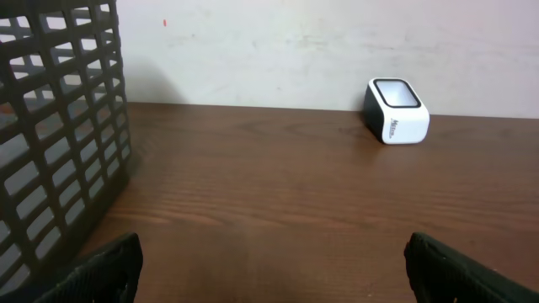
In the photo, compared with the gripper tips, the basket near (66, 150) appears higher.
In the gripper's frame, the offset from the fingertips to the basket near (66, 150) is 17.2 cm to the left, 2.7 cm down and 13.5 cm forward.
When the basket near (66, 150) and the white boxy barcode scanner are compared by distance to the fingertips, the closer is the basket.
